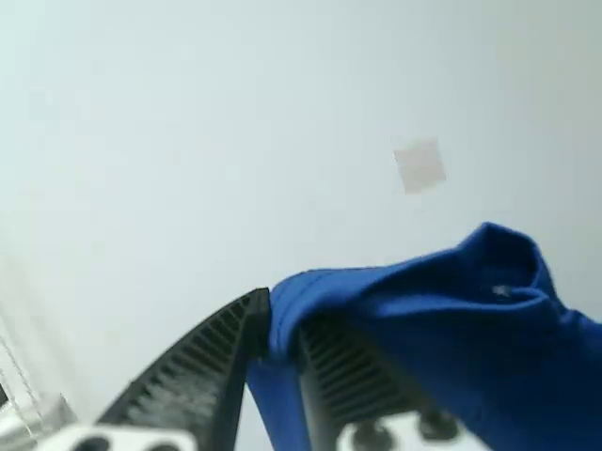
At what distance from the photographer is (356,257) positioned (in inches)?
22.29

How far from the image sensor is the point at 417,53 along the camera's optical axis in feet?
1.740

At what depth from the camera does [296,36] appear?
1.733 feet

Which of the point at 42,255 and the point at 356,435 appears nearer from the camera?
the point at 356,435

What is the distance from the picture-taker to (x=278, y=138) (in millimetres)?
546

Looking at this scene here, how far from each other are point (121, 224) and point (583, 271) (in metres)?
0.617

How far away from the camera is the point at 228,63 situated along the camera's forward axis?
53.4cm

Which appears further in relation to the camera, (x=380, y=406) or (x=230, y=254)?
(x=230, y=254)

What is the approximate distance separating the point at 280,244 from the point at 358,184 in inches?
5.11

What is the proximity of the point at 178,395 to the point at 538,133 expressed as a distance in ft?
1.920

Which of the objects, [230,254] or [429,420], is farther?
[230,254]

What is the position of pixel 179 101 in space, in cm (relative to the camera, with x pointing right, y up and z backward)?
(-15.2, 15.9, -54.0)

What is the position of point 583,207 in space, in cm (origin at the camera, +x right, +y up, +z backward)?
(37.3, 2.5, -55.8)

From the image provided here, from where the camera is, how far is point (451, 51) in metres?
0.529

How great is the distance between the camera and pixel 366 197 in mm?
556

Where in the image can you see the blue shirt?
(451,320)

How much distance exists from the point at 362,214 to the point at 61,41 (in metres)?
0.437

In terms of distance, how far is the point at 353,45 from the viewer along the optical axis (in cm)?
52.9
